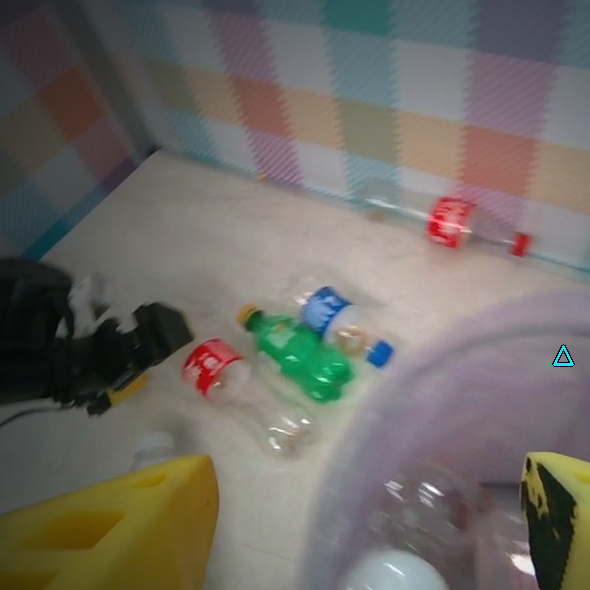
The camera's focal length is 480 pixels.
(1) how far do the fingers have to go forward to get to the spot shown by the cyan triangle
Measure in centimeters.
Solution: 15.0 cm
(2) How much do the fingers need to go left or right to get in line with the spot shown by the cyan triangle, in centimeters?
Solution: 10.7 cm right
